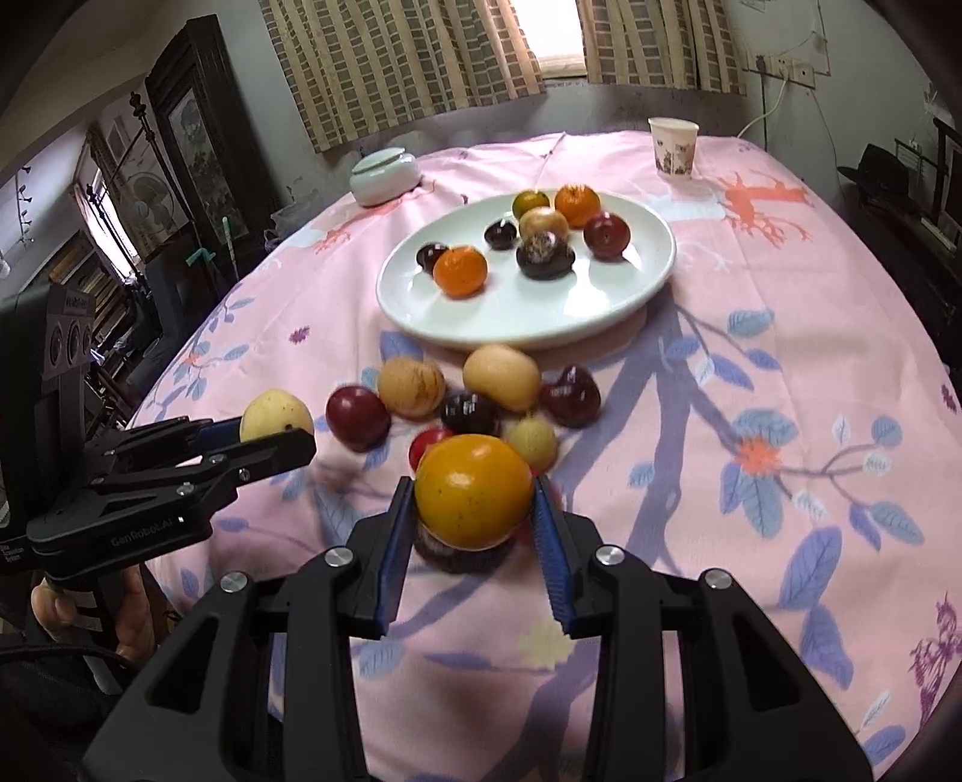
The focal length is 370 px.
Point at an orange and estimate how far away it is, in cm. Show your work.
Position in the image: (472, 484)
Edges: (414, 492), (533, 492)
Apparent size = 533 - 414 = 119 px
Actual size ≈ 3.5 cm
Depth = focal length × actual size / apparent size = 370 × 3.5 / 119 = 10.9 cm
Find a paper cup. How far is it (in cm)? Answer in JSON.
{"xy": [673, 136], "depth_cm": 34.6}
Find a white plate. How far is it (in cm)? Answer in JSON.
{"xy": [519, 310], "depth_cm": 27.5}
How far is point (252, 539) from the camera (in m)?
0.19
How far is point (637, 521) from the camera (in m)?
0.15
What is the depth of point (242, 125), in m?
1.10
